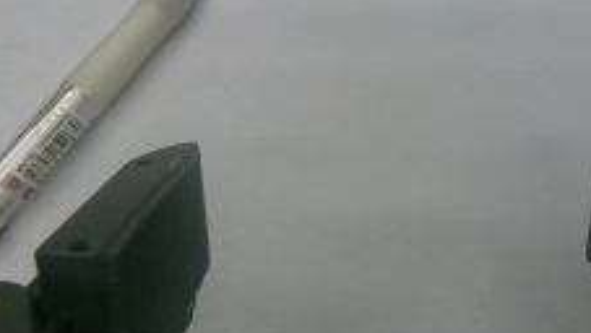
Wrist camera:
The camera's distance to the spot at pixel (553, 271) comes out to 11.7 cm.
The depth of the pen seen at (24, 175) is 14.4 cm.
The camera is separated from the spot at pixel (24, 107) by 16.4 cm.
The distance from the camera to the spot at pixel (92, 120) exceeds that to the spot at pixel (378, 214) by 2.3 cm.
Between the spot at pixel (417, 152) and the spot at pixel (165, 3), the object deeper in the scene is the spot at pixel (165, 3).
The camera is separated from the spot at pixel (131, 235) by 7.4 cm.
